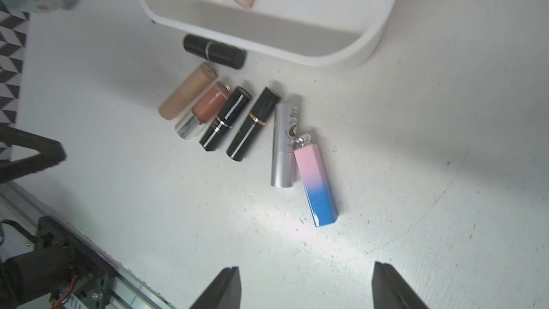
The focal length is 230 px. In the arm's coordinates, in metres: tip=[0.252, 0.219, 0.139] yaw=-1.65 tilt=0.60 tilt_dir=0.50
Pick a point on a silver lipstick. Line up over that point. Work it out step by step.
Silver lipstick: pixel (282, 150)
Going straight down, the gripper lands at: (340, 205)
Gap right in the picture: about -0.053 m
Gap up in the picture: about 0.048 m
Picture right, in the arm's axes = (cos(yaw), sin(yaw)) = (cos(-1.65), sin(-1.65)) = (-0.079, -0.997)
Picture up, in the arm's axes = (-sin(yaw), cos(yaw)) = (0.997, -0.079)
Move = gap right * picture right + gap up * picture up = -0.053 * (-0.079, -0.997) + 0.048 * (0.997, -0.079) = (0.052, 0.049) m
Goal = tip + move = (0.252, 0.219) + (0.052, 0.049) = (0.304, 0.268) m
Length of the move = sqrt(0.052^2 + 0.049^2) = 0.071 m
Lined up already (within 0.02 m)? 0.071 >= 0.02, so no
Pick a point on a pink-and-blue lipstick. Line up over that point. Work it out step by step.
Pink-and-blue lipstick: pixel (316, 189)
Going straight down, the gripper lands at: (340, 205)
Gap right in the picture: about -0.019 m
Gap up in the picture: about 0.016 m
Picture right, in the arm's axes = (cos(yaw), sin(yaw)) = (cos(-1.65), sin(-1.65)) = (-0.079, -0.997)
Picture up, in the arm's axes = (-sin(yaw), cos(yaw)) = (0.997, -0.079)
Move = gap right * picture right + gap up * picture up = -0.019 * (-0.079, -0.997) + 0.016 * (0.997, -0.079) = (0.017, 0.018) m
Goal = tip + move = (0.252, 0.219) + (0.017, 0.018) = (0.269, 0.237) m
Length of the move = sqrt(0.017^2 + 0.018^2) = 0.025 m
Lined up already (within 0.02 m)? 0.025 >= 0.02, so no
